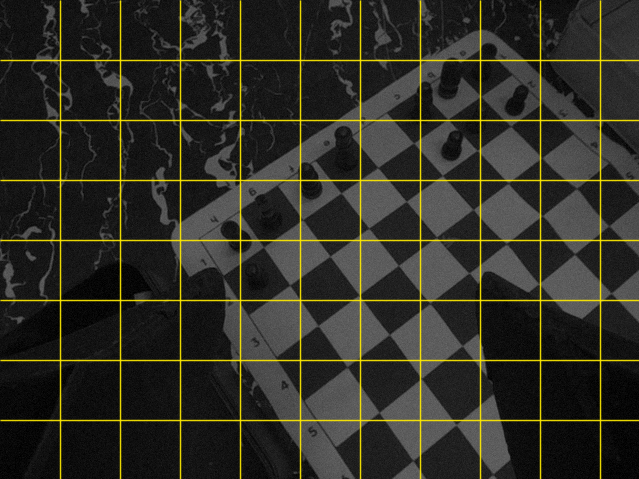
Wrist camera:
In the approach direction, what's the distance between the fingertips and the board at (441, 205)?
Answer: I'd say 16.2 centimetres.
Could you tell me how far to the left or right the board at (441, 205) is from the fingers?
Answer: 6.9 centimetres to the right, roughly.
